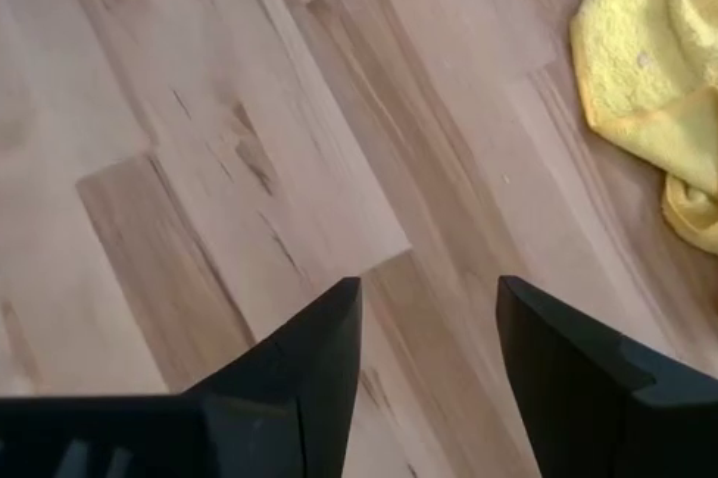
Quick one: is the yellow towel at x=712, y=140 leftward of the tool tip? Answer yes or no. No.
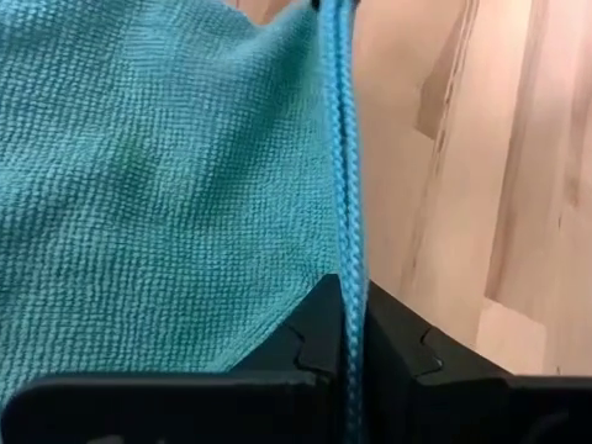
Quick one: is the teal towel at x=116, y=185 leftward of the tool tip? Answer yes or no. Yes.
